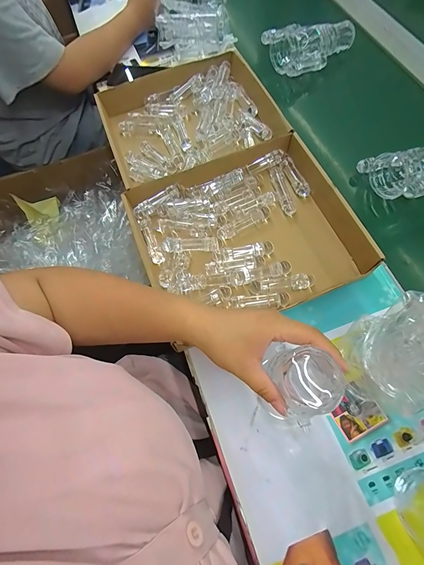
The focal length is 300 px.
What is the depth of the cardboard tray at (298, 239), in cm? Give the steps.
Opposite edges: (148, 279), (351, 209)
Real size ≈ 34.6 cm
Apparent size = √((351 - 148)² + (279 - 209)²) = 215 px
Distance = focal length × real size / apparent size = 300 × 34.6 / 215 = 48.3 cm
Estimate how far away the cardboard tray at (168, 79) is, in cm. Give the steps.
Opposite edges: (108, 141), (264, 87)
Real size ≈ 33.1 cm
Apparent size = √((264 - 108)² + (141 - 87)²) = 165 px
Distance = focal length × real size / apparent size = 300 × 33.1 / 165 = 60.2 cm
